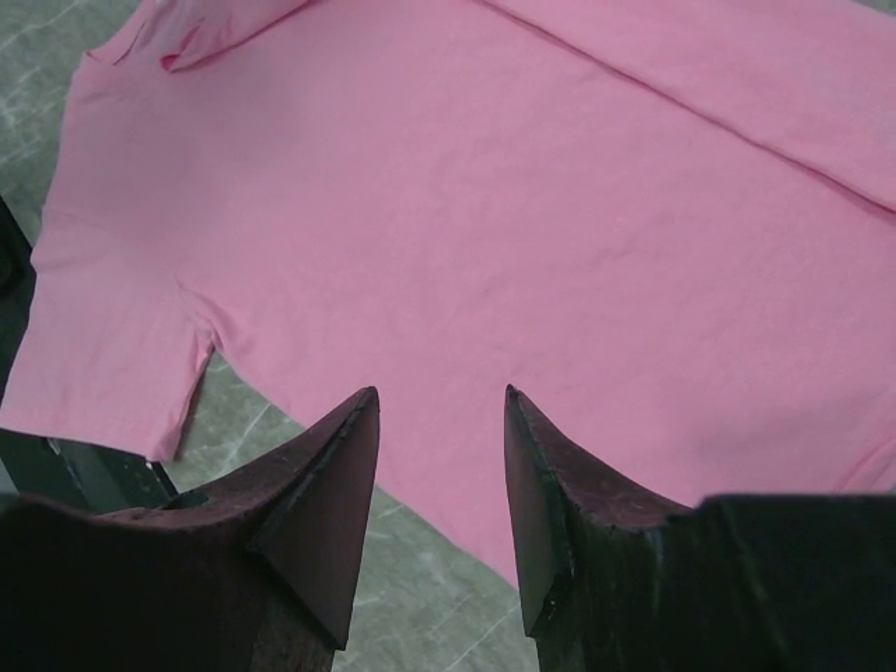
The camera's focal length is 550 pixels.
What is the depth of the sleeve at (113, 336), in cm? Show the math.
Real size: about 16.0 cm
Opposite edges: (91, 441), (135, 241)
Size in pixels = sqrt((135 - 91)^2 + (441 - 241)^2) = 205 px
Depth = focal length * real size / size in pixels = 550 * 16.0 / 205 = 42.9 cm
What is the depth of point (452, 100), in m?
0.362
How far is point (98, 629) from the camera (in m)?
0.042
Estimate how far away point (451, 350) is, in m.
0.349
